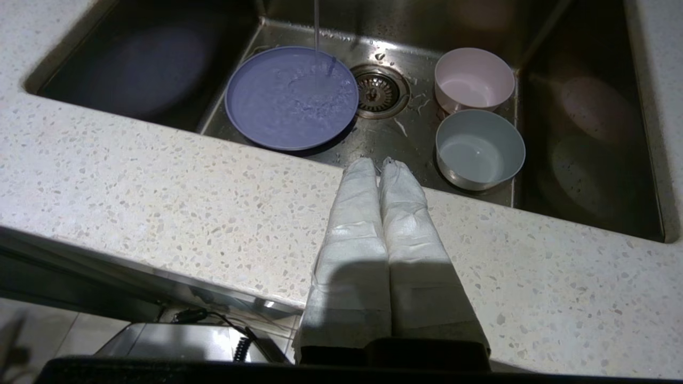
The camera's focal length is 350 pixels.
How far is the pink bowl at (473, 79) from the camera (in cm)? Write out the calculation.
Actual span: about 12.1 cm
Edge pixels: (435, 82), (514, 76)
Span in the image = sqrt((514 - 435)^2 + (82 - 76)^2) = 79 px
Depth = focal length * actual span / span in the image = 350 * 12.1 / 79 = 53.6 cm
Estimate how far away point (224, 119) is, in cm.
54.7
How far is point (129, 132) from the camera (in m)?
0.261
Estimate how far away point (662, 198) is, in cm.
25.6
